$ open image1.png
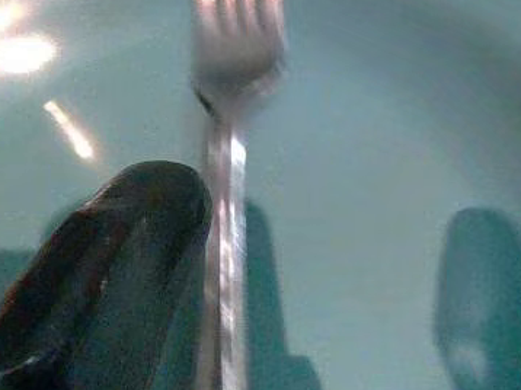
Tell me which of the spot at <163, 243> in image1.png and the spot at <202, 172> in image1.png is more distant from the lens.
The spot at <202, 172> in image1.png

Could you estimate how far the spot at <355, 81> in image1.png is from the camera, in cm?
14.6cm

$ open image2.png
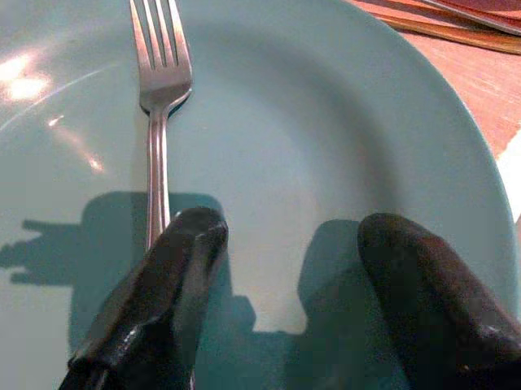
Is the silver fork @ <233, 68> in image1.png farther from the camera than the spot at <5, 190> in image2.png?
Yes

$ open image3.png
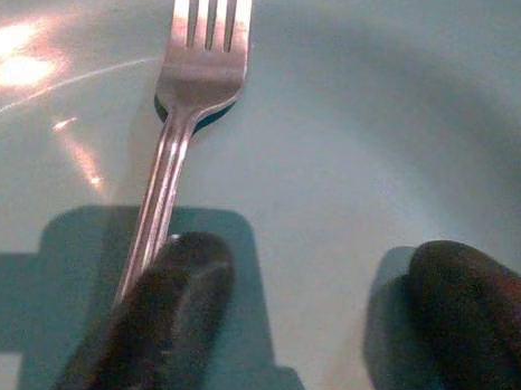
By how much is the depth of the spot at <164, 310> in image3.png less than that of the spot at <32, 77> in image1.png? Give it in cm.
9.0cm

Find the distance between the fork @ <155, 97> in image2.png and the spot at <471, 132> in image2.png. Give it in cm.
11.0cm

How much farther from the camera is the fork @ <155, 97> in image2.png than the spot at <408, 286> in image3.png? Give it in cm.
2.7cm

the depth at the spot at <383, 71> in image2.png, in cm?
11.6cm

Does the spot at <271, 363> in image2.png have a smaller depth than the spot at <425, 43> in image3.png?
Yes

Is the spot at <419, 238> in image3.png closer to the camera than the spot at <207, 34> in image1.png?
Yes

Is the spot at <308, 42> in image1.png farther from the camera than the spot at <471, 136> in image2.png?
Yes

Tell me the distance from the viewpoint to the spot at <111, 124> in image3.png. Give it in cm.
12.4cm

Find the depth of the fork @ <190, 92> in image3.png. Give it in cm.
11.9cm

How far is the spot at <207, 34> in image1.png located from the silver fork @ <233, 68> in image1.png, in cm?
1.2cm

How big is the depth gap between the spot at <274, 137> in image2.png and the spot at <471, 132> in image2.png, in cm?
2.4cm

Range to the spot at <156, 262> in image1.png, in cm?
8.5cm

